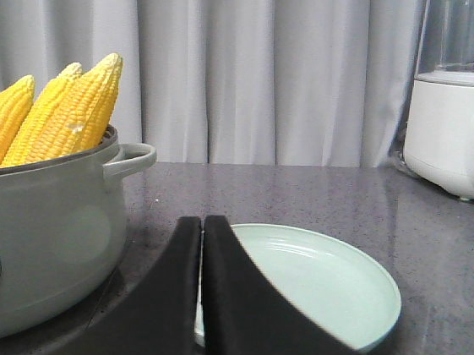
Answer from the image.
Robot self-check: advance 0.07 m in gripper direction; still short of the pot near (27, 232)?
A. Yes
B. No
A
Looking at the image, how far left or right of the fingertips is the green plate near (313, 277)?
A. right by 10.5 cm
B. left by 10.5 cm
A
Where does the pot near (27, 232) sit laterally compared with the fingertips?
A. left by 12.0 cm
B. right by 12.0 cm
A
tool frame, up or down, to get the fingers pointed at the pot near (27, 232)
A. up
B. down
B
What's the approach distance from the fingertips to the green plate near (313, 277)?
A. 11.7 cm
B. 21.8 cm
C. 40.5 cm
B
